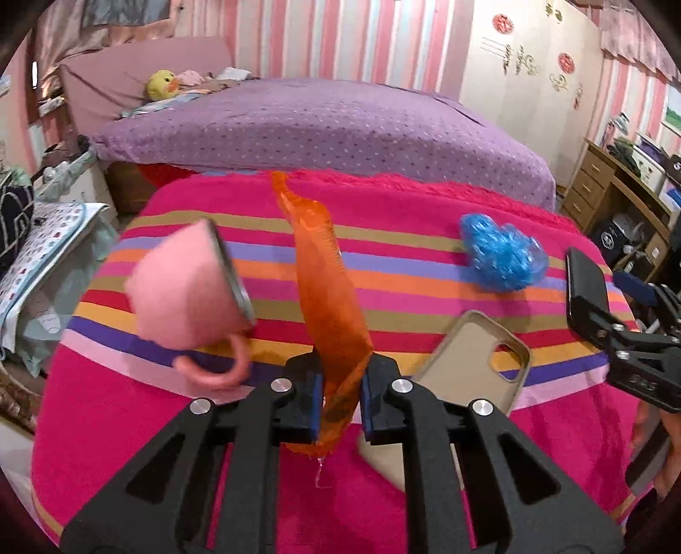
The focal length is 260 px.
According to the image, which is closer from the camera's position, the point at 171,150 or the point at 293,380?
the point at 293,380

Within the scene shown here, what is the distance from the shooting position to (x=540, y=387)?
15.6cm

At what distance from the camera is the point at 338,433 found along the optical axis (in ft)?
0.30

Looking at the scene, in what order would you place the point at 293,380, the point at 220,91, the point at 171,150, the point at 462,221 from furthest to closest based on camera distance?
1. the point at 220,91
2. the point at 171,150
3. the point at 462,221
4. the point at 293,380

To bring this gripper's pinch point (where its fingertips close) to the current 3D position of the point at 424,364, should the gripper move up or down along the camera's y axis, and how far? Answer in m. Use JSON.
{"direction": "down", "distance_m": 0.030}

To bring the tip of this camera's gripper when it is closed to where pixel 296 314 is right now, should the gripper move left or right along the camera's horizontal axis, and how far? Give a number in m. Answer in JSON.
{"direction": "left", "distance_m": 0.033}

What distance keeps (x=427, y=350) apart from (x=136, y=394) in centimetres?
21.4

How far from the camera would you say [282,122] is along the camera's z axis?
74.8 cm

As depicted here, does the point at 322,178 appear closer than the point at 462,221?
No

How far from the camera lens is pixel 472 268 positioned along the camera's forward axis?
0.21 m

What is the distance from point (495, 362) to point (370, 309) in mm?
111

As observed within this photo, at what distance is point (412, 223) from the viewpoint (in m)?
0.27

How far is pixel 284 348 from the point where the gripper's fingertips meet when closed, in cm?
6.0

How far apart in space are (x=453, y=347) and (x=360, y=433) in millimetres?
96

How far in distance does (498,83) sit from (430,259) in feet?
7.73

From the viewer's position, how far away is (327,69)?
2.07 meters

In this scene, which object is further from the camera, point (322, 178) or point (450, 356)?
point (322, 178)

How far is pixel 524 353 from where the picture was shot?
0.570ft

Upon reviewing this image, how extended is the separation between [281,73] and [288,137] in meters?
2.13

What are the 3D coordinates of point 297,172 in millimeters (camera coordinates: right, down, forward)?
(-54, -124, 314)

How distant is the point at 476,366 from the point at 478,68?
2.37m

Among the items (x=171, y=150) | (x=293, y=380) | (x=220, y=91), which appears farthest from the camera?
(x=220, y=91)

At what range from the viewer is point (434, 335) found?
0.19 m

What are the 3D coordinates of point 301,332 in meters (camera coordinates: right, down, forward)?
(-0.028, 0.044, 0.182)

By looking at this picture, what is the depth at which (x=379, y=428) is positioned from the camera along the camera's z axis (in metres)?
0.06

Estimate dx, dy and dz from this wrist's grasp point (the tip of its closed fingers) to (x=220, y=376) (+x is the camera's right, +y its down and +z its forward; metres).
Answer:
(-0.074, 0.030, 0.010)

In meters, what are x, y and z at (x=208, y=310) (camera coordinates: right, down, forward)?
(-0.073, 0.022, 0.131)
